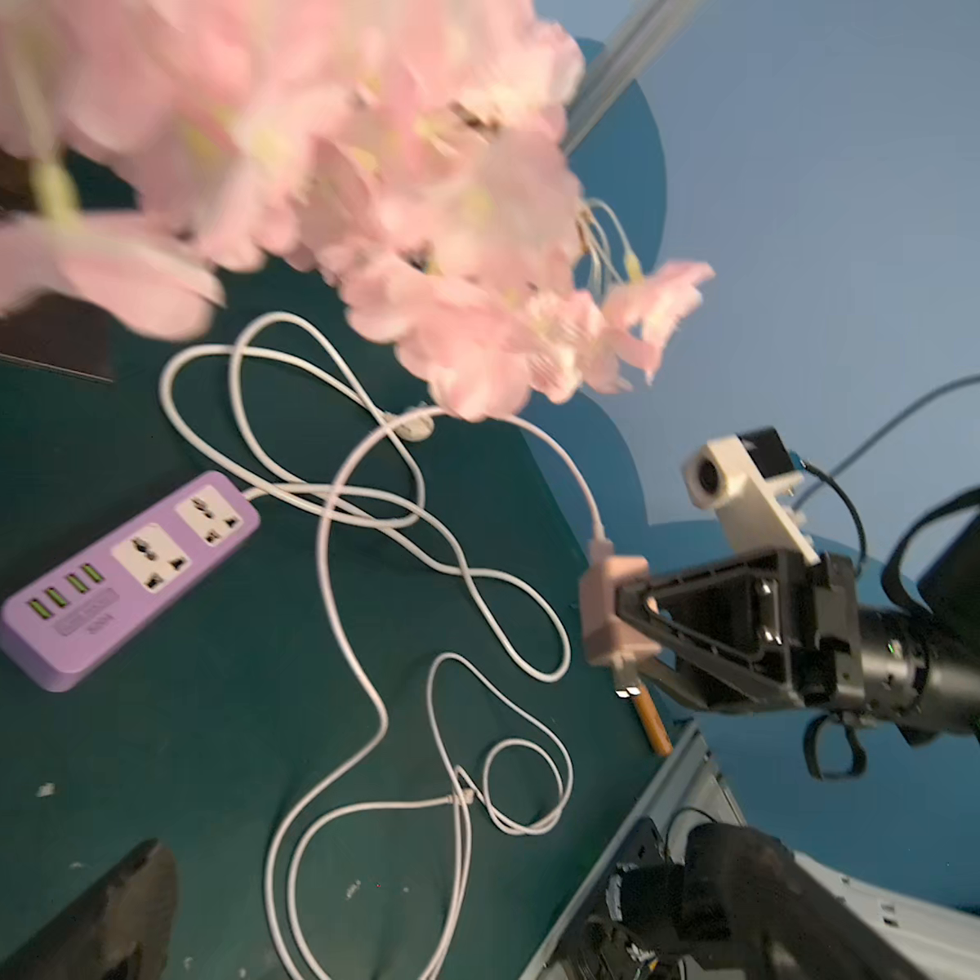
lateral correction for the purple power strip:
Left
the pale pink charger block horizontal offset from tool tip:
Right: 8.0 cm
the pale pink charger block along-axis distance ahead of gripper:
16.0 cm
